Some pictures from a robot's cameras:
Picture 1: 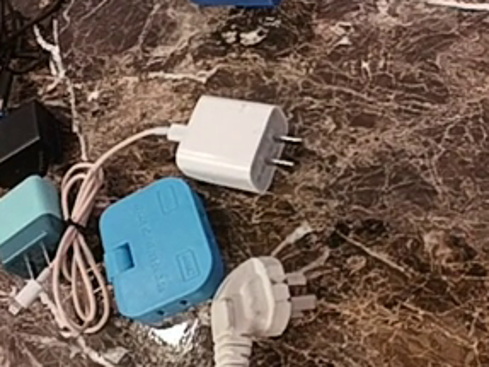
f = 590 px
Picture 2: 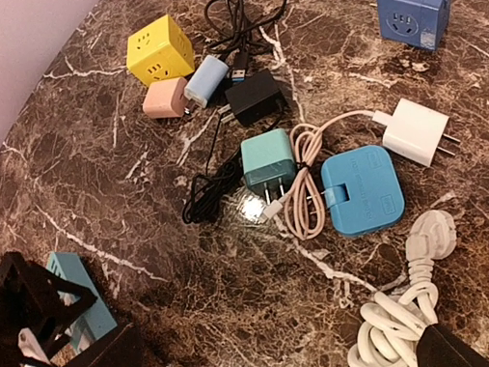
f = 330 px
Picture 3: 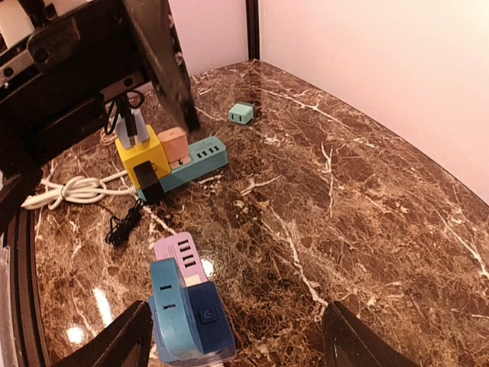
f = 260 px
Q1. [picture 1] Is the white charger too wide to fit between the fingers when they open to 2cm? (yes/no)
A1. Yes.

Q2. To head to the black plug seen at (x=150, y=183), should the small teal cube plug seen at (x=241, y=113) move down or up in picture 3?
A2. Down.

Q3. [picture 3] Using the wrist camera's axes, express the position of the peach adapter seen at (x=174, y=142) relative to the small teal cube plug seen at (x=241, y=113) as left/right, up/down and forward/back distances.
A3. Left 10.3cm, down 7.7cm, back 12.3cm.

